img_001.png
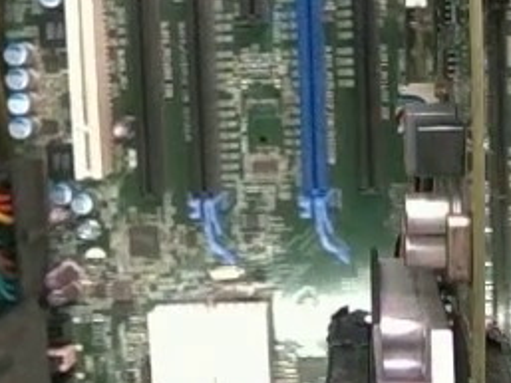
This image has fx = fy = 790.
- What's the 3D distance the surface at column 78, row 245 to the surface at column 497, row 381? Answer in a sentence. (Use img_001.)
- Taking depth into account, the surface at column 78, row 245 and the surface at column 497, row 381 are 22.4 cm apart.
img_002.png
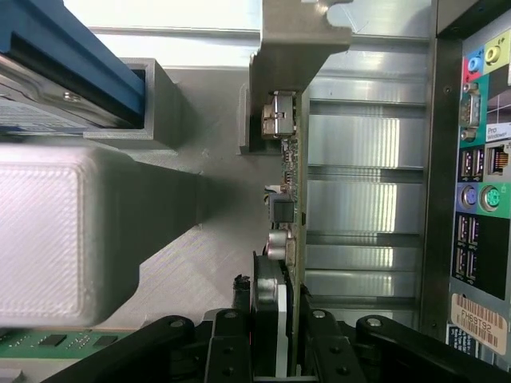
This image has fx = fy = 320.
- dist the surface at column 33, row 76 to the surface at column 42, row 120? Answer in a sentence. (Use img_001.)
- A straight line from the surface at column 33, row 76 to the surface at column 42, row 120 would be 1.7 cm long.
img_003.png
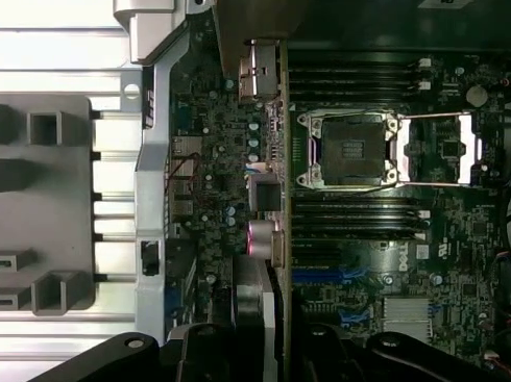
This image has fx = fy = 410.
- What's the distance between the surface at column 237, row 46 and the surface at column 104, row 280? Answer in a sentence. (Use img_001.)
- The straight-line distance between the surface at column 237, row 46 and the surface at column 104, row 280 is 10.4 cm.
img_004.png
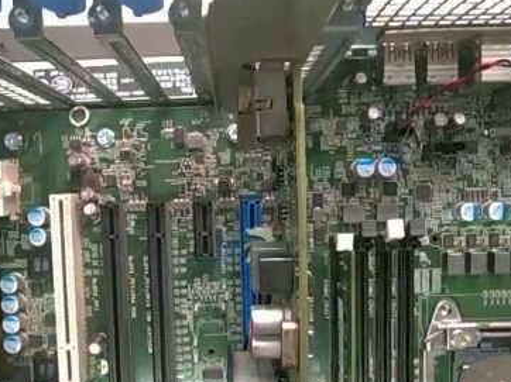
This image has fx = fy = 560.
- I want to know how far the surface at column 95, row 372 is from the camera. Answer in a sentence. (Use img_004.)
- The distance from the camera to the surface at column 95, row 372 is 24.5 cm.
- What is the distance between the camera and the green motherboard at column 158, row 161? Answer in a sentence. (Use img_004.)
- In camera coordinates, the green motherboard at column 158, row 161 has a depth of 25.0 cm.
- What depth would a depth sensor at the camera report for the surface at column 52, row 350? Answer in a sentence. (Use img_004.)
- The z-distance from the camera to the surface at column 52, row 350 is 24.5 cm.
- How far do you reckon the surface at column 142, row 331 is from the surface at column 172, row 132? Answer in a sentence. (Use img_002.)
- The direct distance between the surface at column 142, row 331 and the surface at column 172, row 132 works out to 10.9 cm.
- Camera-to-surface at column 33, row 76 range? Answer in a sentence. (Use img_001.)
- The surface at column 33, row 76 sits 30.4 cm from the camera.
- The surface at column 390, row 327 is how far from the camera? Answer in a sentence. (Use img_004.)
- Relative to the camera, the surface at column 390, row 327 sits at a depth of 25.0 cm.
